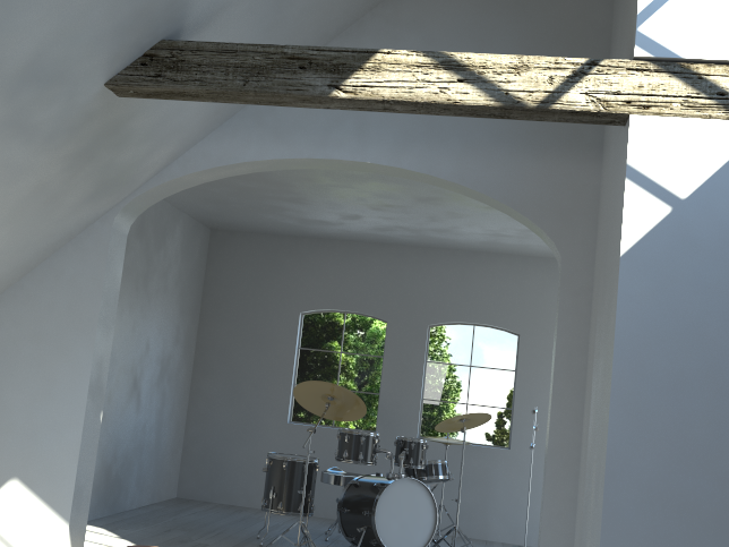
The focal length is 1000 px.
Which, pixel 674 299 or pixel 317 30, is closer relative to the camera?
pixel 674 299

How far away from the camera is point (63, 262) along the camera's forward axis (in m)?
5.82

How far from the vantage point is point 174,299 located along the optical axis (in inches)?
399

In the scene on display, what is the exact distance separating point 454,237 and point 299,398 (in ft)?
8.44

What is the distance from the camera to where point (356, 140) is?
18.6 ft

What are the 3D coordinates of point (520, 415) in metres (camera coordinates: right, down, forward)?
(1.59, 1.45, 10.42)

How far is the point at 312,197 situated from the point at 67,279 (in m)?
3.20

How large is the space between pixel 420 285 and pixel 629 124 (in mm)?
6576

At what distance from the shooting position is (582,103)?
427 cm

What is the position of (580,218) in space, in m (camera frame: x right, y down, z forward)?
(1.16, -0.30, 5.46)

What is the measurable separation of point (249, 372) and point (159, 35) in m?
6.69

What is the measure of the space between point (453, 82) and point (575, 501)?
2.31m

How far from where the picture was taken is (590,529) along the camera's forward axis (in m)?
4.45

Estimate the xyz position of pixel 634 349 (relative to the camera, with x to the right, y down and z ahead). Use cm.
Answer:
(108, 30, 410)

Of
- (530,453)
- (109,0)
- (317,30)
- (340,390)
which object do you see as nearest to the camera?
(109,0)

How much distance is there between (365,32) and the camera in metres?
5.76

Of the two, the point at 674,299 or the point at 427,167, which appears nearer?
the point at 674,299

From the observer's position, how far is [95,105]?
470 cm

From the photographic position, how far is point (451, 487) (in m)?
10.4

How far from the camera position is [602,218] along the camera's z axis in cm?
515

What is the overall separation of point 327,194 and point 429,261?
2.58 metres

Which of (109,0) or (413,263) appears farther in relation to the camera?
(413,263)

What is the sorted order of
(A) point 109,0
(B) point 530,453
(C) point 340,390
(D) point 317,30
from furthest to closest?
(B) point 530,453 → (C) point 340,390 → (D) point 317,30 → (A) point 109,0
